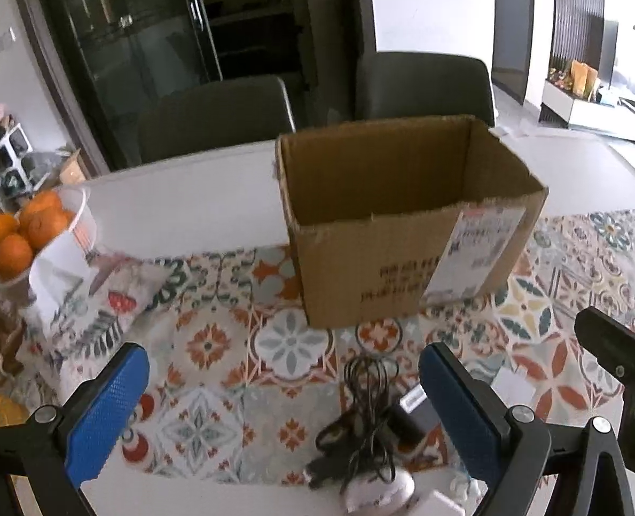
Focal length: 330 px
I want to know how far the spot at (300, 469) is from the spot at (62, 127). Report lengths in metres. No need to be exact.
1.9
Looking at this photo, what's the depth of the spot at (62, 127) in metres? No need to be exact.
1.3
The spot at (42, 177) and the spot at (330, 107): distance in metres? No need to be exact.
1.6
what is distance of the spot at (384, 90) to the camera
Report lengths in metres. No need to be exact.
0.7
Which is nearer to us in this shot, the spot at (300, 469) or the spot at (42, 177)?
spot at (300, 469)
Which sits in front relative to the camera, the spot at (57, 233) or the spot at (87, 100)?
spot at (57, 233)
